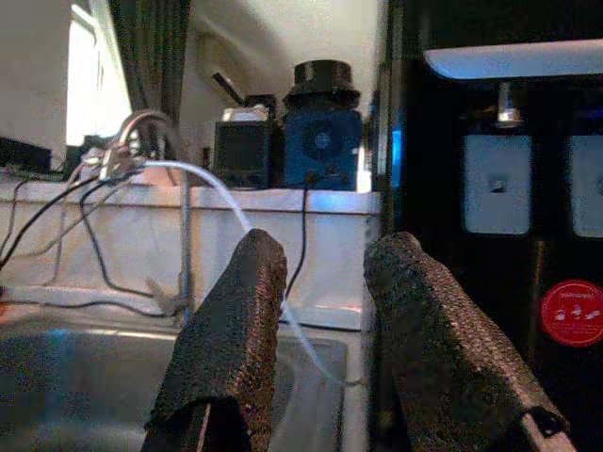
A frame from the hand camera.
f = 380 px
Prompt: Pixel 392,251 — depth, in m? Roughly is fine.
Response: 0.10 m

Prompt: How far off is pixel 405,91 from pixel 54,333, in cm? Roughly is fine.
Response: 61 cm

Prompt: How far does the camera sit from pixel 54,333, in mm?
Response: 576 mm

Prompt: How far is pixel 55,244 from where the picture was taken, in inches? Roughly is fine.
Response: 27 in

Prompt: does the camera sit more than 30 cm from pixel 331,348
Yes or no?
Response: Yes

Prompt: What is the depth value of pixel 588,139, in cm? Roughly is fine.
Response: 21 cm

